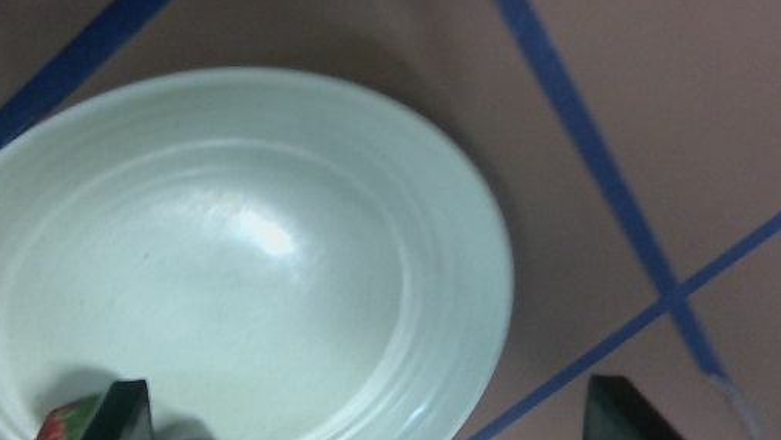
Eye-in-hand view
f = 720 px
Please report the distance between the fingertips and the plate at (266, 243). Use centimeters. 8.2
